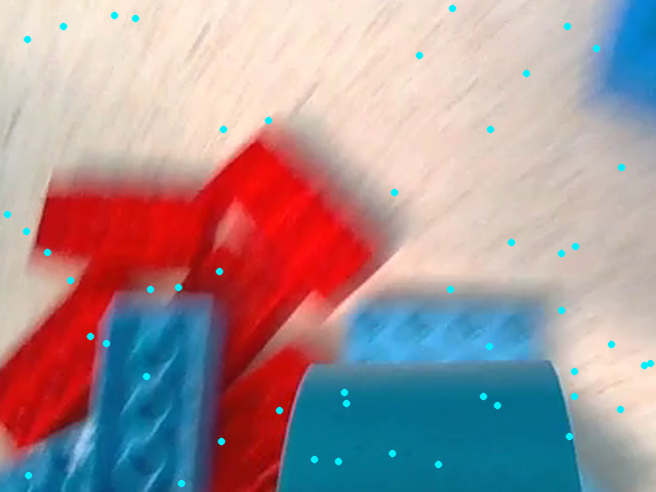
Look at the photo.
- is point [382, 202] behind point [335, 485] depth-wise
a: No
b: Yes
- b
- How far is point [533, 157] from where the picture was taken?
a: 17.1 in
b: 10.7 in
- b
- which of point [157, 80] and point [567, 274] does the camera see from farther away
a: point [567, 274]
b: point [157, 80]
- b
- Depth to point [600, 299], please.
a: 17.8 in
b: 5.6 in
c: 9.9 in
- c
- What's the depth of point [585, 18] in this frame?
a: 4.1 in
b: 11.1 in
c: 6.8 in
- b
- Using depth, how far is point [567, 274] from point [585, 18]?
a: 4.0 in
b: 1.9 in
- a
